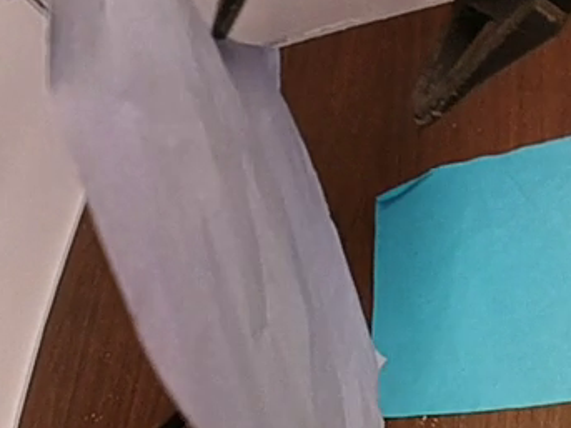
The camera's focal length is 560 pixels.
Depth estimate for the spot at (x=496, y=182), please. Report lengths in centimeters. 43.5
Is the spot at (x=378, y=49) less than 30 centimetres from the camera? True or false? False.
Looking at this photo, would you say the spot at (x=433, y=30) is nearer to the camera than the spot at (x=19, y=84)? True or false? True.
Depth estimate for the spot at (x=375, y=114), please. Report lengths in centimeters. 54.3
is the camera less than 30 centimetres away from the spot at (x=427, y=52)
True or false? False.
